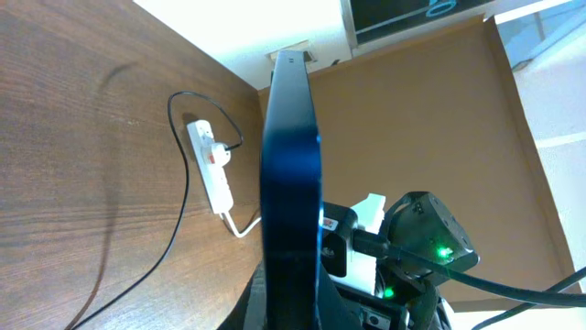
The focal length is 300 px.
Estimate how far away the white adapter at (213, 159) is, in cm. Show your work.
Actual span ~ 20.8 cm
Edges: (202, 120), (229, 210)
Span in pixels = sqrt((229 - 202)**2 + (210 - 120)**2) = 94 px
Distance = focal length * actual span / span in pixels = 300 * 20.8 / 94 = 66.4 cm
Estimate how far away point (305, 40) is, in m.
0.830
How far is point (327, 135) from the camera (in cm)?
101.2
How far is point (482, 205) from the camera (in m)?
0.842
